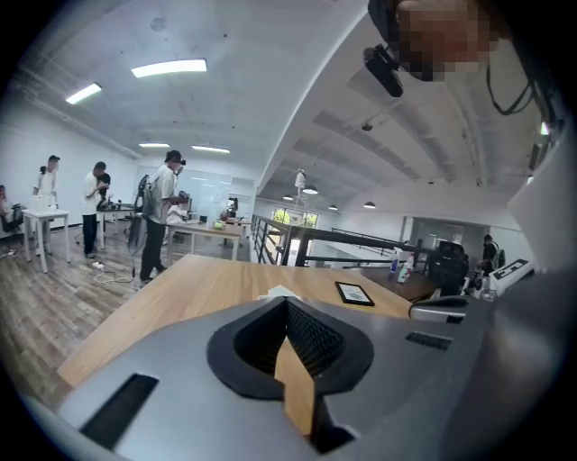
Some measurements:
> Farther one, the tissues at pixel [280, 292] or the card at pixel [354, 293]?
Seen from the camera, of the tissues at pixel [280, 292] and the card at pixel [354, 293] the further one is the card.
> distance point [358, 118] and the tissues at pixel [280, 292]
Give it in inches.
From point [358, 118] to the tissues at pixel [280, 292] it is 144.6 inches.
> Tell me how far into the scene point [278, 122] sits, measured from the camera. Give it in inches.
In camera coordinates, point [278, 122] has a depth of 121.8 inches.
